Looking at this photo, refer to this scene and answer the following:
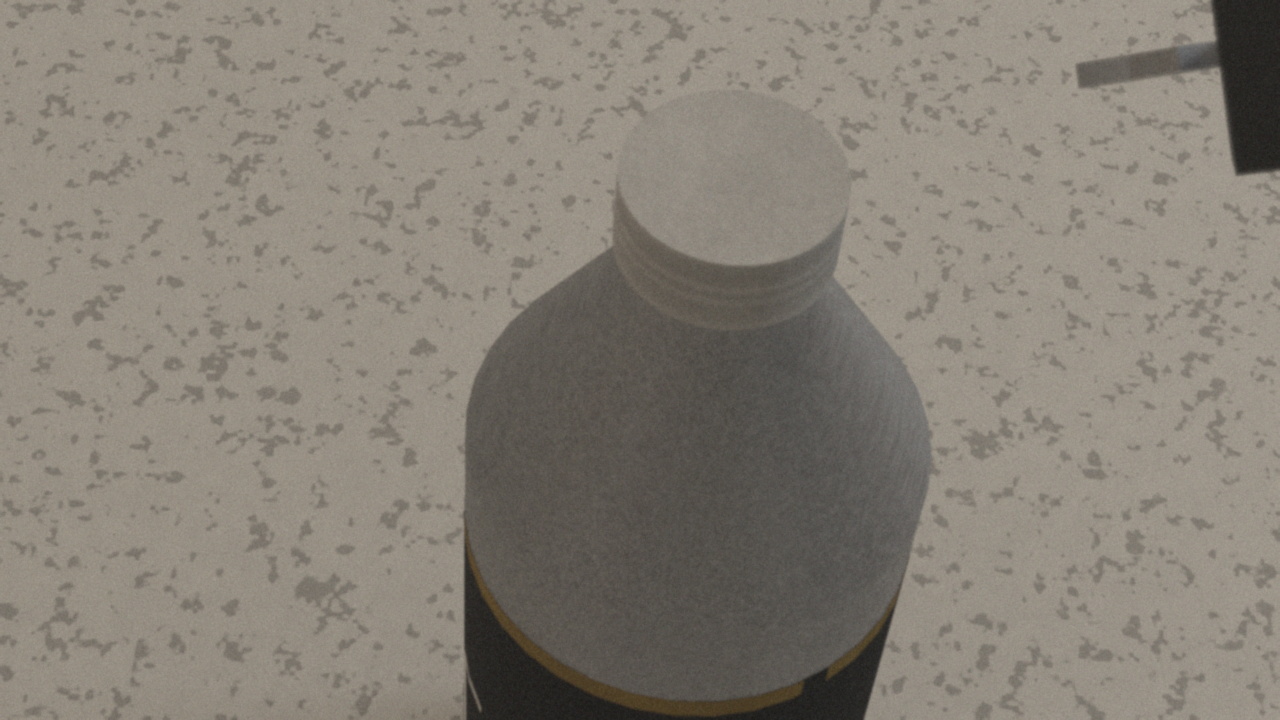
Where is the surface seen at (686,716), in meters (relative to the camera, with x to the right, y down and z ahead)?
(0.007, 0.052, 0.344)

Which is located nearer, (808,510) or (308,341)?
(808,510)

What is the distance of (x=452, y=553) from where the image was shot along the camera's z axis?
0.485 m

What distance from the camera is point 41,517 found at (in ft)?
1.588

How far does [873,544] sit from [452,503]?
176mm

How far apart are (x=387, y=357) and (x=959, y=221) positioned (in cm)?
13.7

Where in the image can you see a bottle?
(694,448)

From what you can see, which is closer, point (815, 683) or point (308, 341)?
point (815, 683)

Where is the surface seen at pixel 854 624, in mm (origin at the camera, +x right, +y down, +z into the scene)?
(31, 38, 341)

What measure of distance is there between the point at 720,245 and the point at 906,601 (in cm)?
20.5

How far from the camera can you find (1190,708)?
473mm

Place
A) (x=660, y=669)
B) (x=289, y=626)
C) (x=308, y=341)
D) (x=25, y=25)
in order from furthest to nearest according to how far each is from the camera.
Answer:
(x=25, y=25)
(x=308, y=341)
(x=289, y=626)
(x=660, y=669)

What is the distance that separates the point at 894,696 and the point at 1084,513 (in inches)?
2.47

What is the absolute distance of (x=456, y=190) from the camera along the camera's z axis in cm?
54.4

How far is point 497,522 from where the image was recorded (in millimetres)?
334

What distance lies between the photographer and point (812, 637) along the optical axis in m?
0.334

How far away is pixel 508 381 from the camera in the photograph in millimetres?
337

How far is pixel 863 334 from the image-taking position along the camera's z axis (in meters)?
0.331
